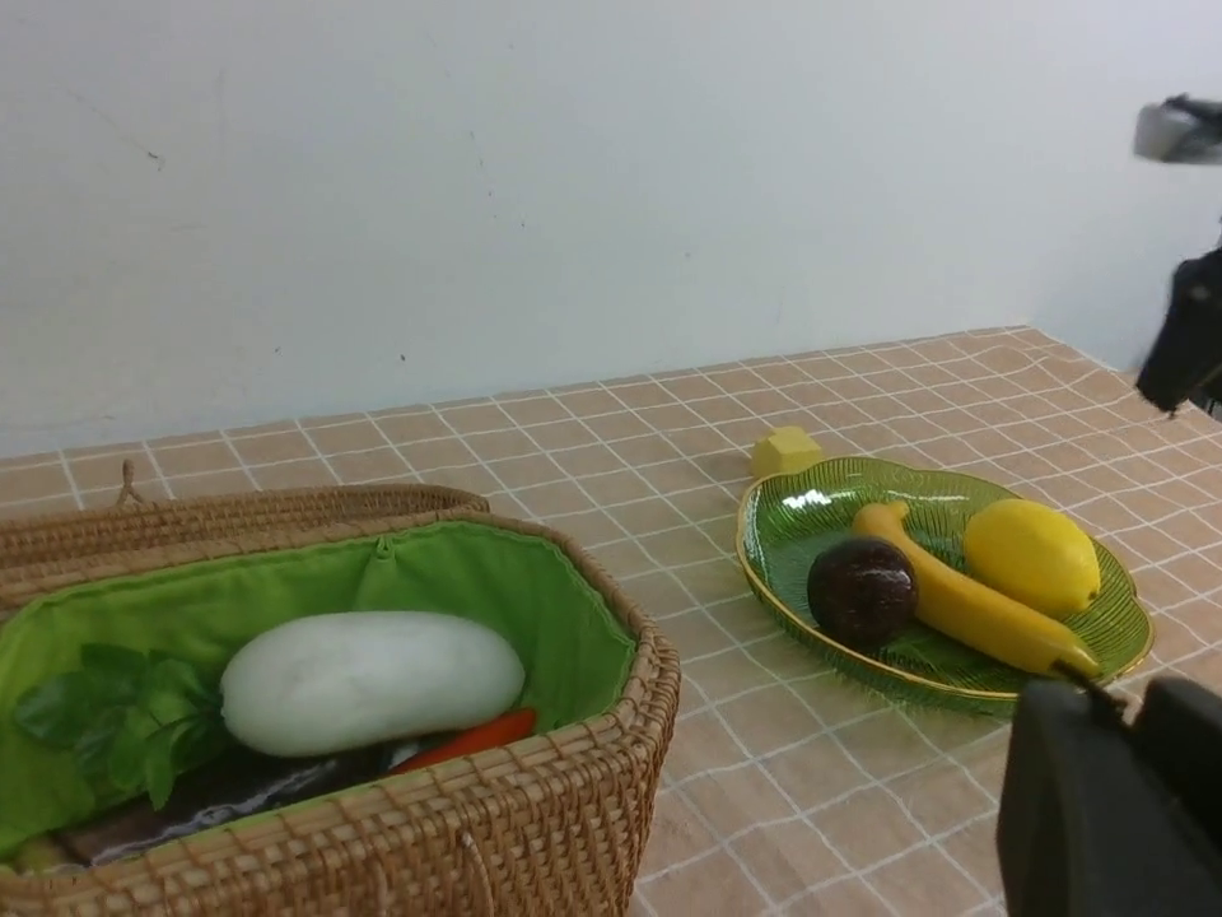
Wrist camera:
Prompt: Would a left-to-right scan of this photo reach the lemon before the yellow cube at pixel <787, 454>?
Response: no

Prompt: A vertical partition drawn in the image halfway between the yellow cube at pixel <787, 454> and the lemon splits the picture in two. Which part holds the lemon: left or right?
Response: right

